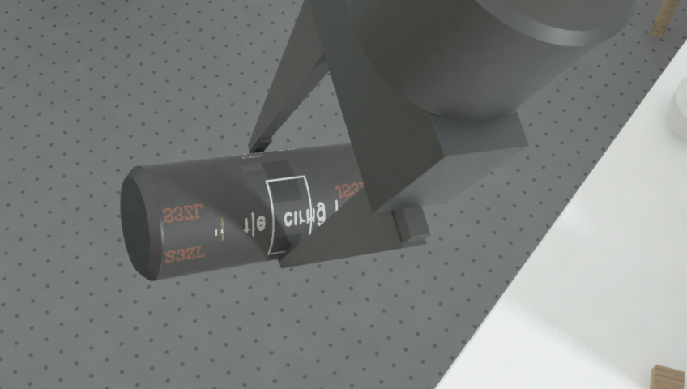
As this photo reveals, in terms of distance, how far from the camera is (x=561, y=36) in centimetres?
24.2

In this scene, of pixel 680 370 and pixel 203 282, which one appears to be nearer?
pixel 680 370

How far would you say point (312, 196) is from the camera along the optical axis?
0.425m

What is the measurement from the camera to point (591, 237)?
32.60 inches

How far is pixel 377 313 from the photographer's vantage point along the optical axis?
4.989ft

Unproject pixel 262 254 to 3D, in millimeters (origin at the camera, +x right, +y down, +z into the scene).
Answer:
(-38, 28, 424)

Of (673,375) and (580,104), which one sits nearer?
(673,375)

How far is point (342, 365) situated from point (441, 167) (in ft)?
3.997

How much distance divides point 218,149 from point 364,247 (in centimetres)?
135.5

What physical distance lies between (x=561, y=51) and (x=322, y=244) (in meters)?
0.169

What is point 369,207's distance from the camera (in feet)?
1.137

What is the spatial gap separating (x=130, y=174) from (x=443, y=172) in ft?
0.566

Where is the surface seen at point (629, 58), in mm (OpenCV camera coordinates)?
(573, -272, 1810)

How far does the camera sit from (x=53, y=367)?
4.801ft

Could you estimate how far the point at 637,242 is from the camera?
82.6cm

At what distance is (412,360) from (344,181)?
3.565 feet

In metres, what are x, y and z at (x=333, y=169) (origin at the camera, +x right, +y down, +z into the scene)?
(-0.005, -0.012, 0.435)

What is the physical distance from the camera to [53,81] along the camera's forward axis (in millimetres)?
1759

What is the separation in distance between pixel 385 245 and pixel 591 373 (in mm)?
482

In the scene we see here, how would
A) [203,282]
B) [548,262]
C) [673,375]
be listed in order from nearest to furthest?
[673,375], [548,262], [203,282]

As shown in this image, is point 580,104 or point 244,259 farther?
point 580,104

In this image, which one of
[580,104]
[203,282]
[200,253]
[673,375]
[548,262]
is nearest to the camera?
[200,253]

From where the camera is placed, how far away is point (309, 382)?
4.782 feet
